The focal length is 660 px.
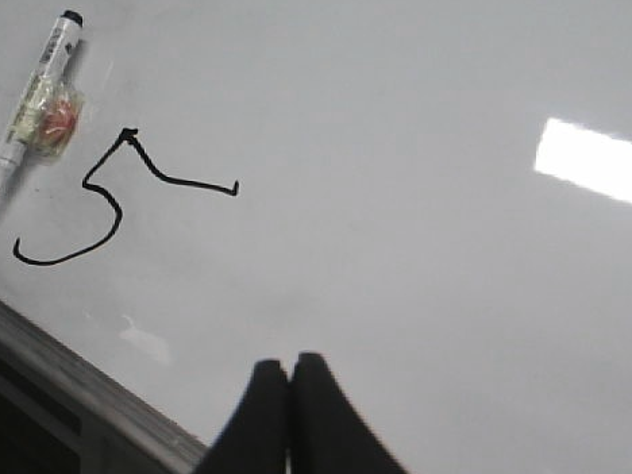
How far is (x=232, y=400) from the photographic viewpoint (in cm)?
32.8

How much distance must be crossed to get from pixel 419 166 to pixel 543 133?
0.200ft

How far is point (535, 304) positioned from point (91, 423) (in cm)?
23.3

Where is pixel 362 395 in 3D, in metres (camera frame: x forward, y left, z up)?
(0.311, -0.022, -0.074)

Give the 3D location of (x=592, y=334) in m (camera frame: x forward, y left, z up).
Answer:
(0.291, -0.119, -0.042)

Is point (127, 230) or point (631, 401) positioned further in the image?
point (127, 230)

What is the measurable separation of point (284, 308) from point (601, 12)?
0.22 meters

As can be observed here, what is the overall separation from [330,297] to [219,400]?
0.247 ft

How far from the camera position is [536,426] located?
0.939ft

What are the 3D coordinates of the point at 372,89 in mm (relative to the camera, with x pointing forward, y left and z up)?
(361, -30, 80)

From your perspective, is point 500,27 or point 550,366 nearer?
point 550,366

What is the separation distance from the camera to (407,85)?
1.167 ft

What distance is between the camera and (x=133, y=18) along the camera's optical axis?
16.87 inches

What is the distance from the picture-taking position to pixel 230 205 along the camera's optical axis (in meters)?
0.36

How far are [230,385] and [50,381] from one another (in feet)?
0.34

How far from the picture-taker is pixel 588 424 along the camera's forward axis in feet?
0.92

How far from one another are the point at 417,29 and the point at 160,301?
8.07 inches

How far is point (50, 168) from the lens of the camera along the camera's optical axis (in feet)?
1.34

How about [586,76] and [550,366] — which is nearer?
[550,366]

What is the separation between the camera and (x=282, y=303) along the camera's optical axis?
0.34m

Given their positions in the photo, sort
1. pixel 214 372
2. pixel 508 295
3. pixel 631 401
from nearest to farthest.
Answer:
pixel 631 401 < pixel 508 295 < pixel 214 372

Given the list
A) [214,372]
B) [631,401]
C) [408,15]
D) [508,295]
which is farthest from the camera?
[408,15]

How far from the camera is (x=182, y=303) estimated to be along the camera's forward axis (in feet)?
1.16
